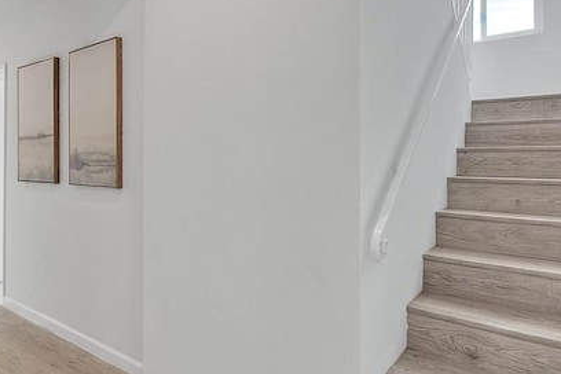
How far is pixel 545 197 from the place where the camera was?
6.70 feet

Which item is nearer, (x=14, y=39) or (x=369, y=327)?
(x=369, y=327)

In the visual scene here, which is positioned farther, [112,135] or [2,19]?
[2,19]

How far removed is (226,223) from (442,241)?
120cm

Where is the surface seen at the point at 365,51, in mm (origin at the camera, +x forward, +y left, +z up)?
(1371, -299, 477)

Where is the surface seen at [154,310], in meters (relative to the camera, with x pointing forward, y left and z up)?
(2.16, 0.61, -0.60)

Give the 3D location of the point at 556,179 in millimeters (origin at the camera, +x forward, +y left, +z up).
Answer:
(2127, -1539, 42)

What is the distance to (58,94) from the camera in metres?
2.90

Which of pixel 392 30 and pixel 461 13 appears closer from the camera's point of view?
pixel 392 30

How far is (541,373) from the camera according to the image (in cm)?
151

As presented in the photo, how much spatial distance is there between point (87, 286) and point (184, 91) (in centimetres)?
152

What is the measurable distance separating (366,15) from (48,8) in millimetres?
2639

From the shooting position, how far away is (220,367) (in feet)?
6.08

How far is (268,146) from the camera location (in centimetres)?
160

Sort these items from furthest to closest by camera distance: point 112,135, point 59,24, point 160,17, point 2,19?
1. point 2,19
2. point 59,24
3. point 112,135
4. point 160,17

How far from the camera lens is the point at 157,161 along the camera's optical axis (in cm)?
211

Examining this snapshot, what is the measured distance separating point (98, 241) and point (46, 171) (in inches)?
30.6

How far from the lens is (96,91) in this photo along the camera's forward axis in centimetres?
255

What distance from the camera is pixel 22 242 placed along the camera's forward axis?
3380 mm

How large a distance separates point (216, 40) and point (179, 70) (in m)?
0.28

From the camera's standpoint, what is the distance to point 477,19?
4.20 metres

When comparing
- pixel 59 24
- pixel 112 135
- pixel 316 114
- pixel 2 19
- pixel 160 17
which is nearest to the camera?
pixel 316 114

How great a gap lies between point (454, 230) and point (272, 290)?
1.11 m
